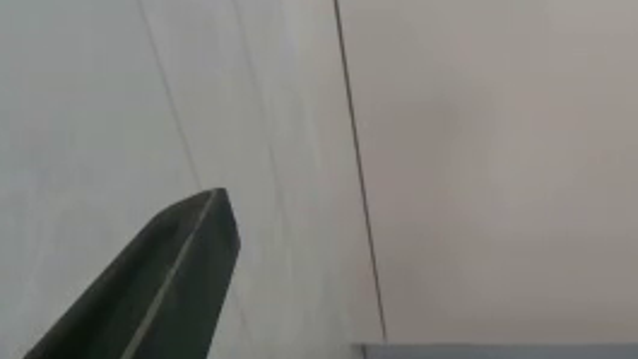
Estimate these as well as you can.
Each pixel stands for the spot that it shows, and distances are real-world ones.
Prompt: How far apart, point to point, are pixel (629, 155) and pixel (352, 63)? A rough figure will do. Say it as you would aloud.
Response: twenty-three centimetres

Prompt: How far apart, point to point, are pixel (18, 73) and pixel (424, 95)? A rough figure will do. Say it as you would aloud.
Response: thirty-nine centimetres

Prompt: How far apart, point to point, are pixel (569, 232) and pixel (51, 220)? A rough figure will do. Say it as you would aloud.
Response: fifty centimetres

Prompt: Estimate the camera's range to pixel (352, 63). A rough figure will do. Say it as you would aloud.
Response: fifty-eight centimetres

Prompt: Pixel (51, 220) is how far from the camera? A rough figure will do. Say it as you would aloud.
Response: twenty-six centimetres

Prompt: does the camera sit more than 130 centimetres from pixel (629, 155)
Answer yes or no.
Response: no

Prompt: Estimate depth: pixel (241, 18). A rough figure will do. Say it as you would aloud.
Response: forty-four centimetres

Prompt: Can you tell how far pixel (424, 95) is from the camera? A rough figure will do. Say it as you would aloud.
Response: fifty-nine centimetres

